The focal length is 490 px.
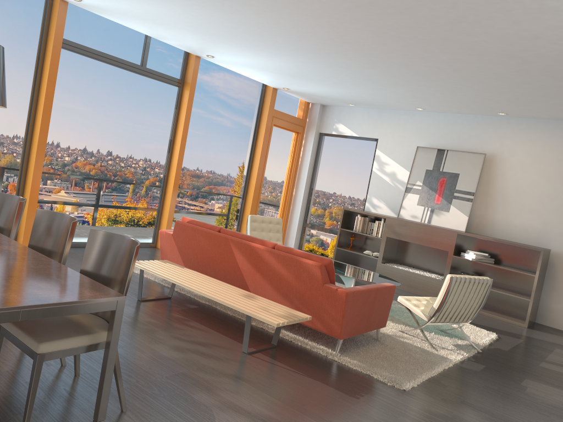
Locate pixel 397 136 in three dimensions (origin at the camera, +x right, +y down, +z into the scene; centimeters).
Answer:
(218, -132, 918)

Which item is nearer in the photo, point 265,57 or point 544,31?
point 544,31

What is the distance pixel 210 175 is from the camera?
8.68 metres

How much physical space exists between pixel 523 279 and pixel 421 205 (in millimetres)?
1973

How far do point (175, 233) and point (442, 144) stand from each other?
5.30m

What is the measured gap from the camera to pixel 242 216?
9.49 metres

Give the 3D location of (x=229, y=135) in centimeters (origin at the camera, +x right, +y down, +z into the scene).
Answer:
(-94, -130, 886)

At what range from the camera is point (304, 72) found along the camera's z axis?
7.49 m

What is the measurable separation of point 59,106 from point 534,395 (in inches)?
248

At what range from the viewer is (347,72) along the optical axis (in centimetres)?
702

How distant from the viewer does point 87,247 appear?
2.99m

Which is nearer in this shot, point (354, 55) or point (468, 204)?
point (354, 55)

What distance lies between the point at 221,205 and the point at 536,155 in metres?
5.36

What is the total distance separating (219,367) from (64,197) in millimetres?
4109

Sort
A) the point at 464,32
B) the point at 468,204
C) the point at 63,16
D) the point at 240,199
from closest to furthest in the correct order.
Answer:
the point at 464,32
the point at 63,16
the point at 468,204
the point at 240,199

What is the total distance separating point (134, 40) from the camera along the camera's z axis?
7.05m

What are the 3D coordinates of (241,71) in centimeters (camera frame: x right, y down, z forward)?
(-69, -231, 833)

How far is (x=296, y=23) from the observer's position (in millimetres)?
5233

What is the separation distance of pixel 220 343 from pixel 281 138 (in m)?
6.28

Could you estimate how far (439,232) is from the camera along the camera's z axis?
7893 millimetres

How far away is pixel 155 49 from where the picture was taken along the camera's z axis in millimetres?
7340

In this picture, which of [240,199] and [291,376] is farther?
[240,199]

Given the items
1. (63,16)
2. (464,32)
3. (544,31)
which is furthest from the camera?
(63,16)
